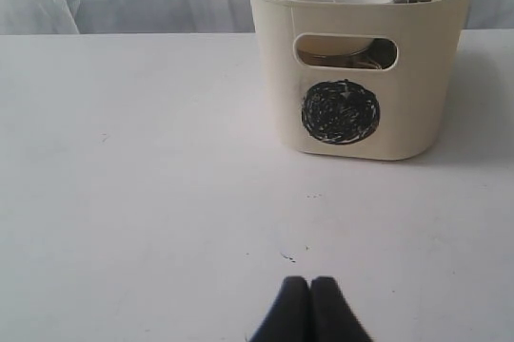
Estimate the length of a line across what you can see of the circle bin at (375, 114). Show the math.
Physical size ≈ 15.0 cm
Edge pixels: (264, 69), (450, 69)
Size in pixels = 450 − 264 = 186 px
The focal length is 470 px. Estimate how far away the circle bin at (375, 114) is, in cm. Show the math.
Depth = focal length × physical size / size in pixels = 470 × 15.0 / 186 = 37.9 cm
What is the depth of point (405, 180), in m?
0.401
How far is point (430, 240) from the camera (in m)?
0.343
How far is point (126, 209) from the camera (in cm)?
38.5
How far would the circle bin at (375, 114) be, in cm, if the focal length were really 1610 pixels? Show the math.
Depth = focal length × physical size / size in pixels = 1610 × 15.0 / 186 = 129.8 cm
